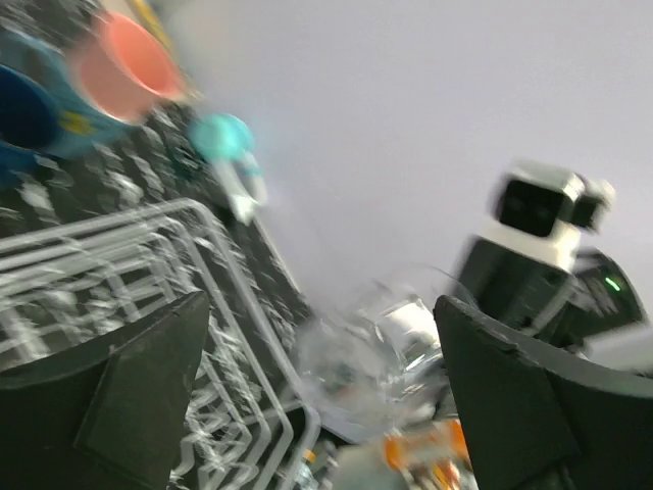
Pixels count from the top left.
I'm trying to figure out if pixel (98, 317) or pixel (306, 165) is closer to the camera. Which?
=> pixel (98, 317)
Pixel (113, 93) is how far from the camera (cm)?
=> approximately 38.3 cm
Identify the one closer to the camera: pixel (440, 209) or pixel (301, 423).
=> pixel (301, 423)
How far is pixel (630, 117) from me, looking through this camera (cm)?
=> approximately 65.3 cm
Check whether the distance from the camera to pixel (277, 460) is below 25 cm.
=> no
